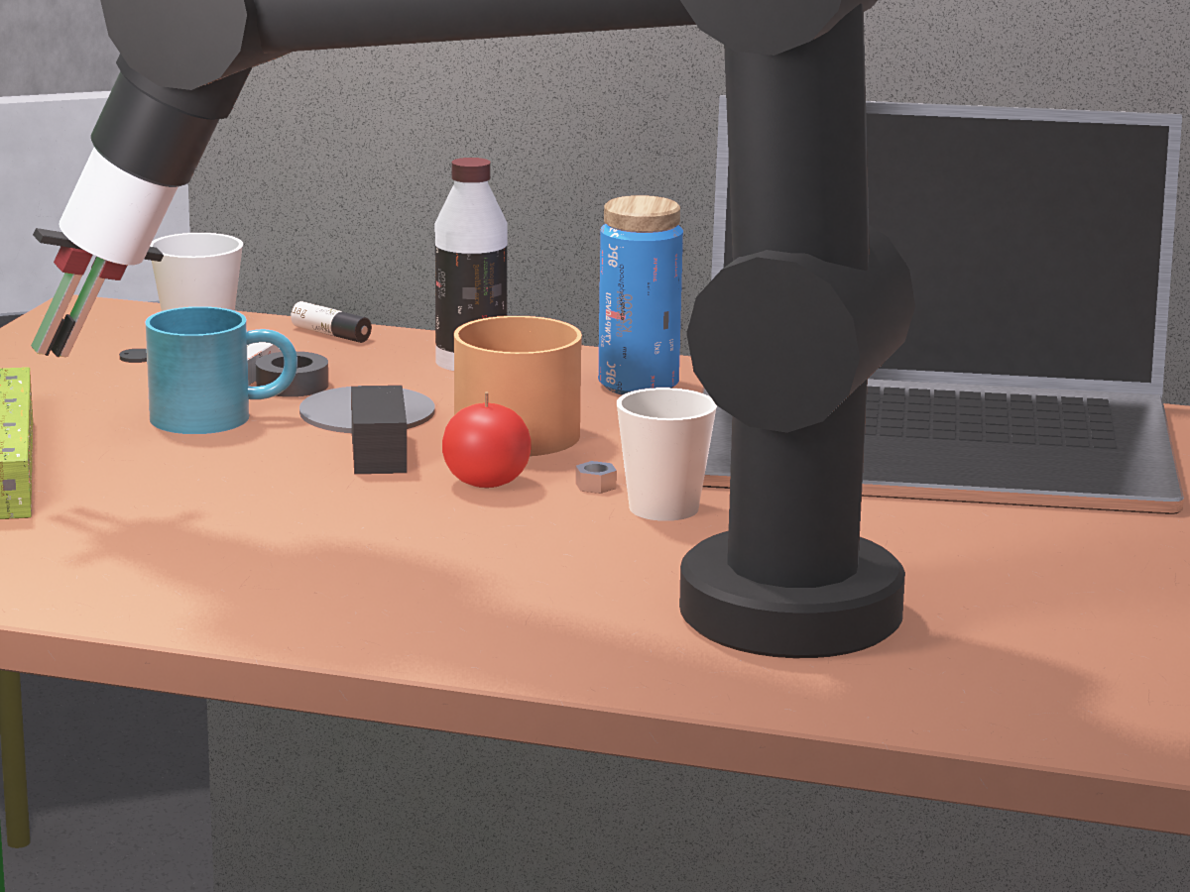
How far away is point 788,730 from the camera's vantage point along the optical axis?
1517 millimetres

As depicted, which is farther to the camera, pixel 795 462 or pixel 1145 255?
pixel 1145 255

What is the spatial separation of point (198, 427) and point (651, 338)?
346mm

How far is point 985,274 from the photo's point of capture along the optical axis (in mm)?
2057

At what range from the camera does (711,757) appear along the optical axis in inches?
60.36

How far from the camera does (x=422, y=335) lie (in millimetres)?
2211

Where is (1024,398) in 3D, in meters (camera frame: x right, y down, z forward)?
(0.323, -0.035, 2.038)

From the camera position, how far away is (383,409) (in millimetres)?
1916

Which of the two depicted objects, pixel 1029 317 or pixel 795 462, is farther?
pixel 1029 317

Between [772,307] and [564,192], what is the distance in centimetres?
93.7

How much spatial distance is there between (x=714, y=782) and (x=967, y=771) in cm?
114.0

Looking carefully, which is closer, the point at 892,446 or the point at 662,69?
the point at 892,446

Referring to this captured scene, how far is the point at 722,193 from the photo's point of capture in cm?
207.3

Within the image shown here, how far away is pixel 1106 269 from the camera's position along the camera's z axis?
6.712ft

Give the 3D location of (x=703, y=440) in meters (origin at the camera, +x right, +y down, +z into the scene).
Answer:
(0.072, -0.004, 1.808)

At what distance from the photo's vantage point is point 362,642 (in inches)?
63.93

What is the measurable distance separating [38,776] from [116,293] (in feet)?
2.095
